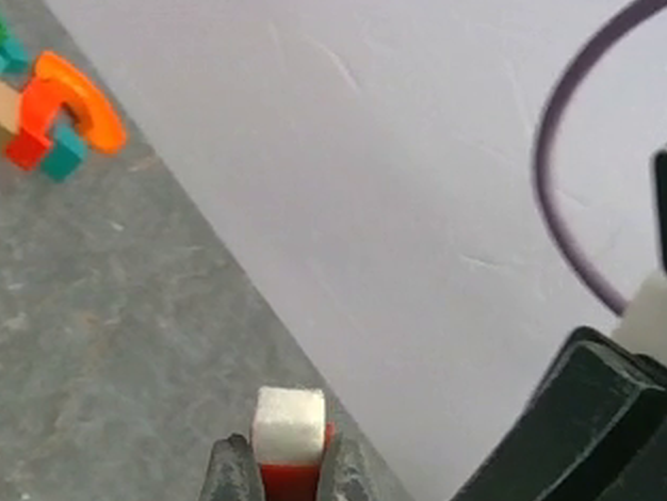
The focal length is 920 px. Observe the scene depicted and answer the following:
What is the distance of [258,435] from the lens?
0.435ft

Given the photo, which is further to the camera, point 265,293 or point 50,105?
point 265,293

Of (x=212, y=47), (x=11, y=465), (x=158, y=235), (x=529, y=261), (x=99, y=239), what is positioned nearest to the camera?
(x=11, y=465)

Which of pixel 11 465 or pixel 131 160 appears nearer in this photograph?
pixel 11 465

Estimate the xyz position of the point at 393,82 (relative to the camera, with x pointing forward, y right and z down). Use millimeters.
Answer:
(774, 48, -136)

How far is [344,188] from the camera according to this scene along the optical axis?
0.790 meters

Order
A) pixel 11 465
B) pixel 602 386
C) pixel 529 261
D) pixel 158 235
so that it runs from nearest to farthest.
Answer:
1. pixel 602 386
2. pixel 11 465
3. pixel 158 235
4. pixel 529 261

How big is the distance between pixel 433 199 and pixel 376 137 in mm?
70

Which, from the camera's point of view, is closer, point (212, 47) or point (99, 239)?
point (99, 239)

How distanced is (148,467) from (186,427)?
6.2cm

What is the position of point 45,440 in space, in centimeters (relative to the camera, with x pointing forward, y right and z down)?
(44.5, -14.2, 9.4)

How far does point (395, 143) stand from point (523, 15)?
0.456ft

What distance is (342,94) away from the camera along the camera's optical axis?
0.785m

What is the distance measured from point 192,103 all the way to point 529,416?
661mm

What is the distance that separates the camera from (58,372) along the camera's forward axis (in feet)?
1.600

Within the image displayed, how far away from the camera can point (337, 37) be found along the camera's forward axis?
78.3 cm

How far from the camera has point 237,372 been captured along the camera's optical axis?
0.654 m

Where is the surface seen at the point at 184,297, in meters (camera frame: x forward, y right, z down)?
(0.663, -0.108, 0.034)

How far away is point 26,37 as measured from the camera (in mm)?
736

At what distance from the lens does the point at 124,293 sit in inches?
23.56

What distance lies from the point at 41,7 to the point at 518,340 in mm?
490

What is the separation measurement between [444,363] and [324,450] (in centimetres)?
65.4

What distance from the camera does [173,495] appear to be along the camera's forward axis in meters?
0.499
